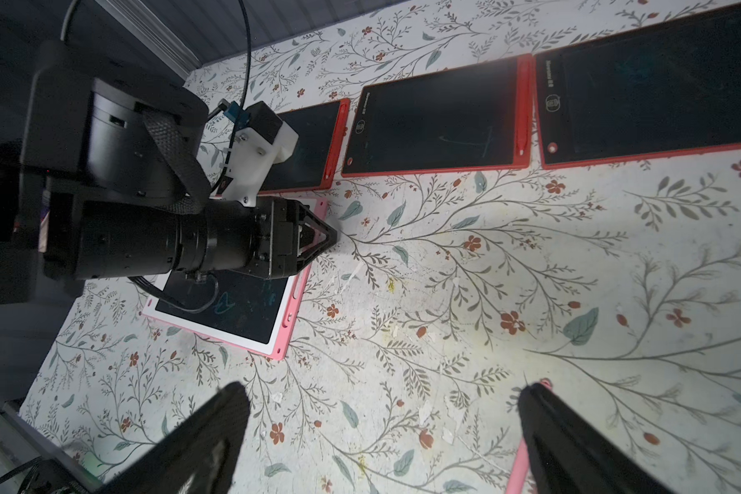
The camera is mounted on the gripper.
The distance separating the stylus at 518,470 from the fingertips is 17.7 cm.
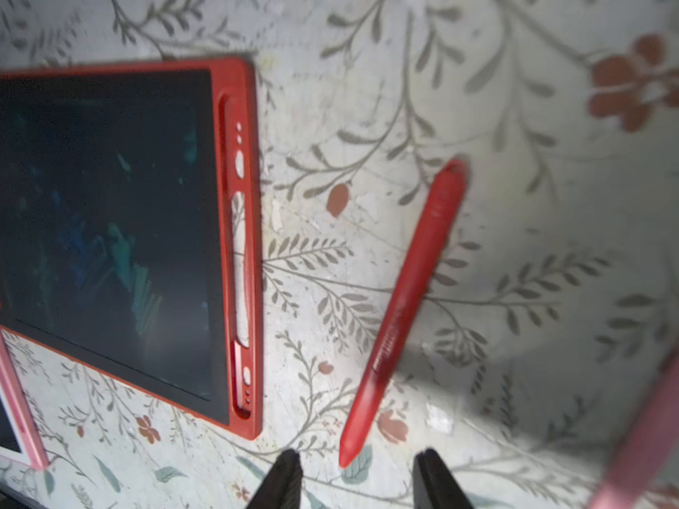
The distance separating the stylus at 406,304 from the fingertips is 4.7 cm.
